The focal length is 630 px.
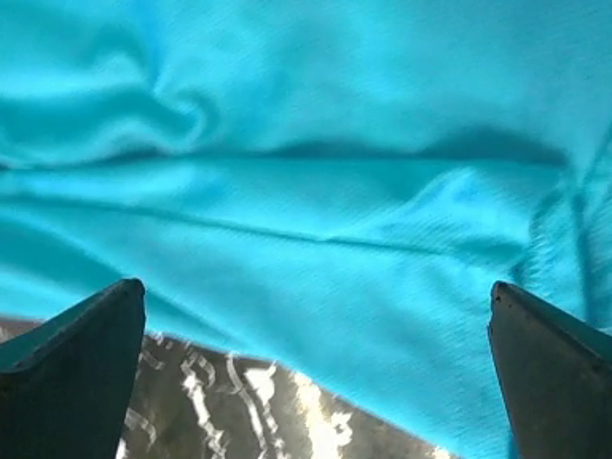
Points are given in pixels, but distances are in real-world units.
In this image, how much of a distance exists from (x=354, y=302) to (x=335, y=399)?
0.07 m

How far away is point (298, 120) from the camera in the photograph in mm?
212

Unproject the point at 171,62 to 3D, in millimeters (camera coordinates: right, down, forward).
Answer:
(-47, -58, 217)

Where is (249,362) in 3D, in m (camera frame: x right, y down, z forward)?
(-0.027, 0.063, 0.300)

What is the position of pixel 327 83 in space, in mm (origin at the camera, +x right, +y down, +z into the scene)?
(7, -47, 201)

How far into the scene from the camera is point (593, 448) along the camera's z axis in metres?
0.09

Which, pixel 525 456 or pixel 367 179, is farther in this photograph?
pixel 367 179

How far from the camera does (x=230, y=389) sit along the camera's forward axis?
319mm

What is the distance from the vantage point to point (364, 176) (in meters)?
0.20

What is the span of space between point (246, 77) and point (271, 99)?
11mm

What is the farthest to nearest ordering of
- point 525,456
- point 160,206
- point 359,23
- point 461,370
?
point 160,206
point 461,370
point 359,23
point 525,456

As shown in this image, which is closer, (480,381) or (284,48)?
(284,48)

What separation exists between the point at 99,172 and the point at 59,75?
40mm

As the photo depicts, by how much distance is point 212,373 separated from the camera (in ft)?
1.04

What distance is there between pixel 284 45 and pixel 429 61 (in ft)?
0.16

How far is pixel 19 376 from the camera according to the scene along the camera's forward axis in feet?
0.30

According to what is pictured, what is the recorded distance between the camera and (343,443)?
0.30 meters

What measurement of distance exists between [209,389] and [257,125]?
0.17m

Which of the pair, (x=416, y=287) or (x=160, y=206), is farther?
(x=160, y=206)

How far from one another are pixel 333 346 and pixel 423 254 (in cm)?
5.9

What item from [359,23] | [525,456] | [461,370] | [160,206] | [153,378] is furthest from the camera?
[153,378]

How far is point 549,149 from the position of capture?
176 millimetres

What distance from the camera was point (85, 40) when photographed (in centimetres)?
22.8
